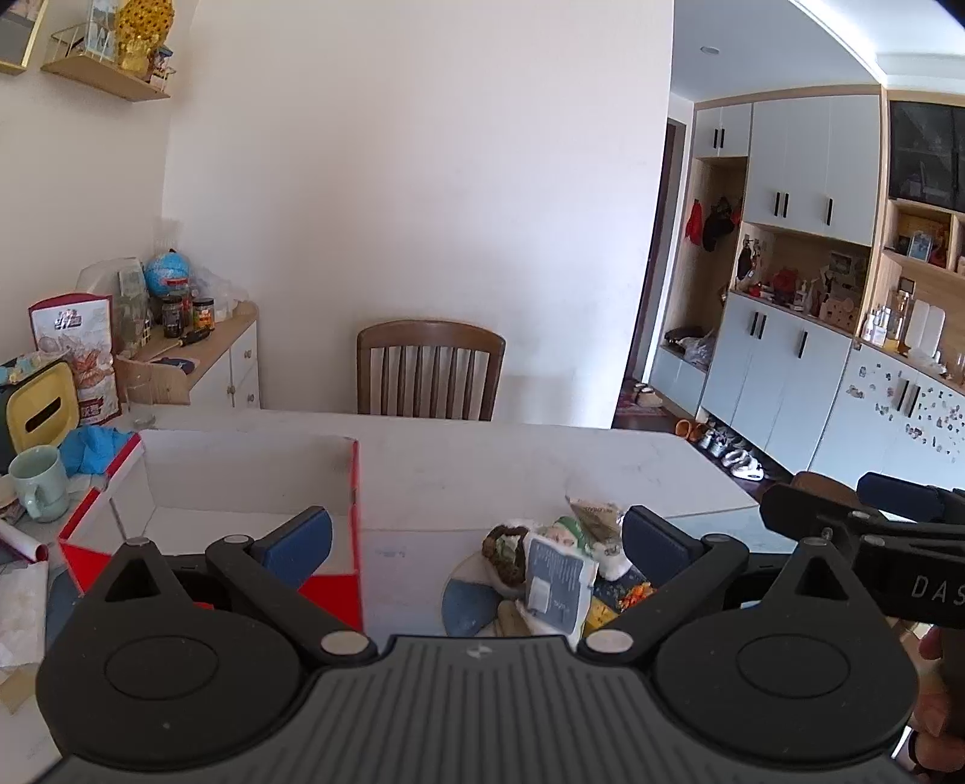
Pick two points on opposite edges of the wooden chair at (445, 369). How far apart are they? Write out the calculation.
Physical size ≈ 43.8 cm
Endpoints: (355, 365), (501, 372)
Size in the image = √((501 - 355)² + (372 - 365)²) = 146 px
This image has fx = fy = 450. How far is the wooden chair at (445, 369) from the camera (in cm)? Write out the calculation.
Distance = focal length · physical size / size in the image = 450 · 43.8 / 146 = 135.0 cm
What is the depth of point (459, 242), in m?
1.312
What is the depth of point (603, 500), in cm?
62.9
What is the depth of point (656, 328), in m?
3.178
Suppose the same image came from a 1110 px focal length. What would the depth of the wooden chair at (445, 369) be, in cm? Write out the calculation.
Distance = focal length · physical size / size in the image = 1110 · 43.8 / 146 = 333.0 cm
